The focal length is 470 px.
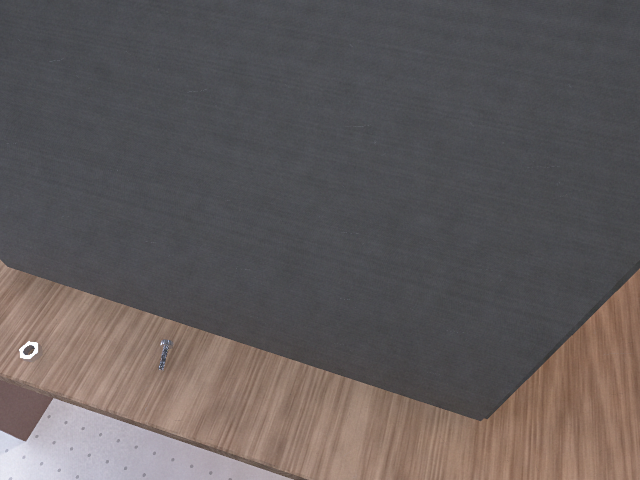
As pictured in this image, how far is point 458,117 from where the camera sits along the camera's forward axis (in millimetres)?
177

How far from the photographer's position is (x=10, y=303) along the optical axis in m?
0.478

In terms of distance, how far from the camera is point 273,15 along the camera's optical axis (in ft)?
0.555

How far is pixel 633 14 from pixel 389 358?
0.284 m

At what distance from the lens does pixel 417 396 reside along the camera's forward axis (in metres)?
0.411

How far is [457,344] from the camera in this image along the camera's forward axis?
1.032ft

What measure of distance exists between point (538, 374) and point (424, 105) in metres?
0.347

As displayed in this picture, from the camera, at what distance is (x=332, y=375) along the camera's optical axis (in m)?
0.433

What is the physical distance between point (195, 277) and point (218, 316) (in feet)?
0.205

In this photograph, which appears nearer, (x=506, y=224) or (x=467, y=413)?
(x=506, y=224)

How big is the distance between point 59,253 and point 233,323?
168 millimetres

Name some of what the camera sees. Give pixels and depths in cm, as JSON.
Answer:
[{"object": "nut", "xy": [28, 348], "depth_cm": 44.5}]

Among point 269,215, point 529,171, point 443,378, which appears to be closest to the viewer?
point 529,171

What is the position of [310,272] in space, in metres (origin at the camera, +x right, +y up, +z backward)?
(-0.006, -0.021, -0.304)

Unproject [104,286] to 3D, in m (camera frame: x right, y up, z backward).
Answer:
(-0.206, -0.044, -0.453)

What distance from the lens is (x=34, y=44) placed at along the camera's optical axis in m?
0.221

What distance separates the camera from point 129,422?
0.428m

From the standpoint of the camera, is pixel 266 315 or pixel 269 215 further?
pixel 266 315
